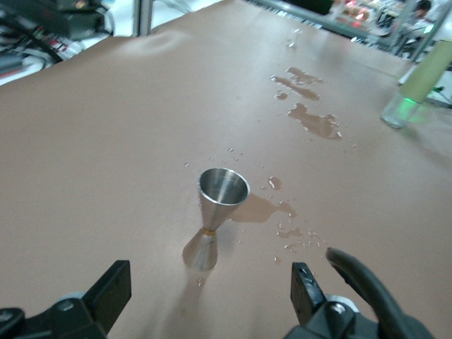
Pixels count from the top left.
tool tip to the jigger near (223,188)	4.5 in
